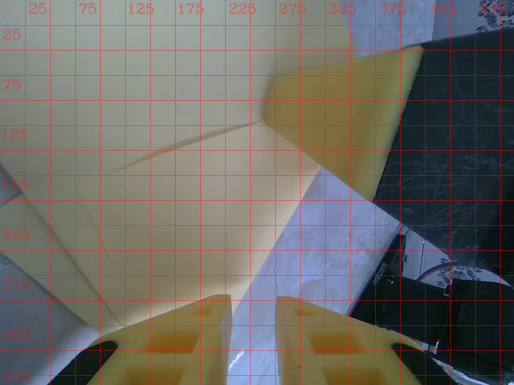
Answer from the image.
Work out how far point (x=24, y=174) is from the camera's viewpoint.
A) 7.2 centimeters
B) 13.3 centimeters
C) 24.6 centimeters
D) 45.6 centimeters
A

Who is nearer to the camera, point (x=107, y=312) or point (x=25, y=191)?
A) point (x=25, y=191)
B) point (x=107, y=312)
A

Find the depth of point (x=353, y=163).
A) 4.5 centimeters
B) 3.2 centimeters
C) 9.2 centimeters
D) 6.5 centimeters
D

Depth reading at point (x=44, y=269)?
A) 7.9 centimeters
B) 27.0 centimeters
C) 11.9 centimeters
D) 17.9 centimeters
A

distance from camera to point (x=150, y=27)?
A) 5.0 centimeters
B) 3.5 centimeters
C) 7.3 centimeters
C

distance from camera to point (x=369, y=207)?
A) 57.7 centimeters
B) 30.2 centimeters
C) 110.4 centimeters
B

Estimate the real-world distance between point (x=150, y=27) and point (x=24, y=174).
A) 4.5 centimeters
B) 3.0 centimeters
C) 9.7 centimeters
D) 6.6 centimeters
A

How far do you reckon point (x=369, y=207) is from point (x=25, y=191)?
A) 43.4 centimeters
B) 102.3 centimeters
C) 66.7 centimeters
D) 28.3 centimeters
D

